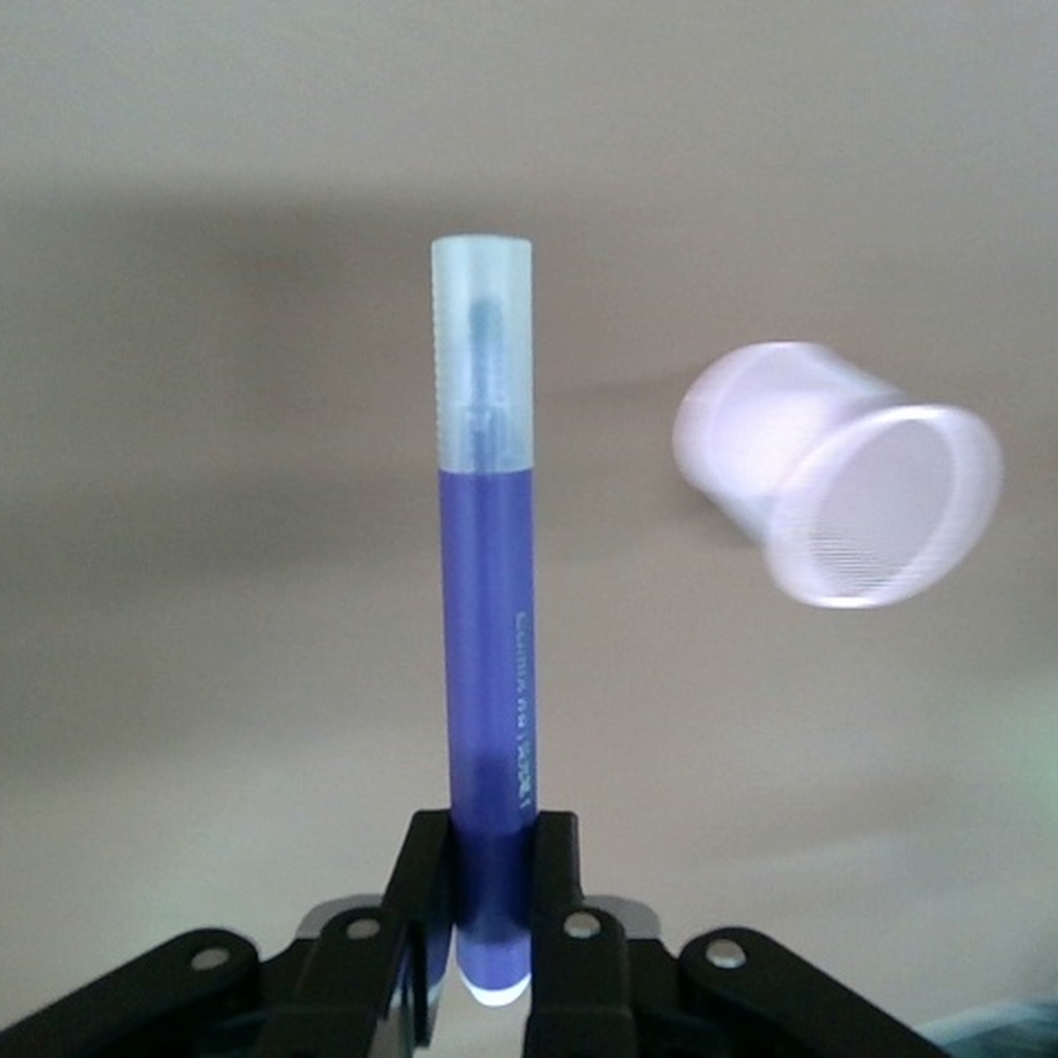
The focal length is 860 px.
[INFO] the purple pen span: 0.132m.
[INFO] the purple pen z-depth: 0.131m.
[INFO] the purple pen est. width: 0.014m.
